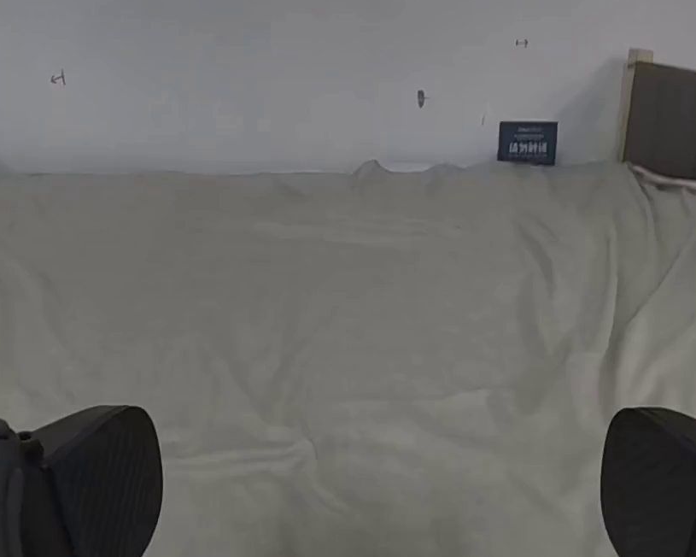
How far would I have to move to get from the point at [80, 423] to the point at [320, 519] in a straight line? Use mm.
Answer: Best guess: 333 millimetres.
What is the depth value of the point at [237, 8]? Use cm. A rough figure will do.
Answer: Close to 104 centimetres.
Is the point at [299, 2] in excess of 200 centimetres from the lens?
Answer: No.
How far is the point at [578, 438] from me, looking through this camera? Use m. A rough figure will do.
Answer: Somewhere near 0.41 metres.
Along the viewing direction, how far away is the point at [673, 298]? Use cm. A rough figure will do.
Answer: 58 centimetres from the camera.
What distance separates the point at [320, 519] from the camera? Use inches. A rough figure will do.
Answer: Its depth is about 15 inches.
